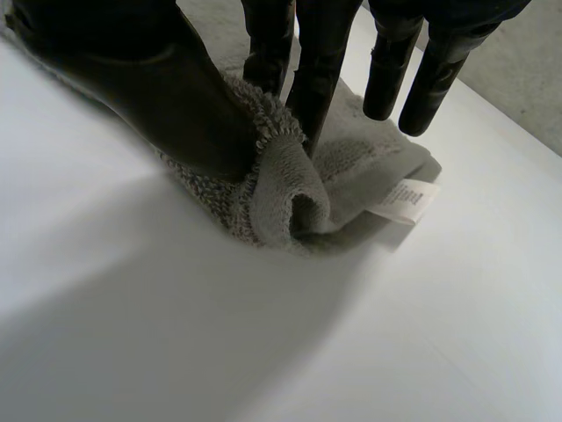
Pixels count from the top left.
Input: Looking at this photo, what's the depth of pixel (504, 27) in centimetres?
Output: Approximately 51.8 centimetres
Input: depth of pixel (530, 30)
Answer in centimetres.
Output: Approximately 50.1 centimetres
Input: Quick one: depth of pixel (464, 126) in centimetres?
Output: Approximately 44.7 centimetres
